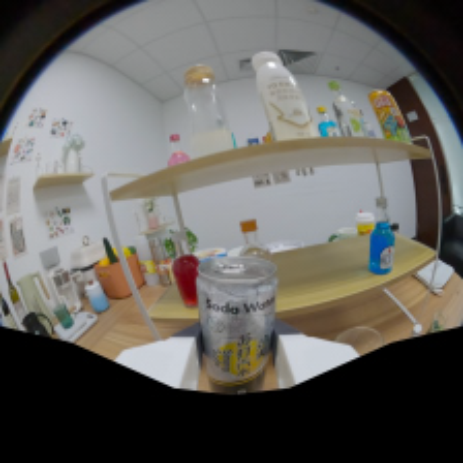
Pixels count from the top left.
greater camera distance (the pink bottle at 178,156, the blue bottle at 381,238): the pink bottle
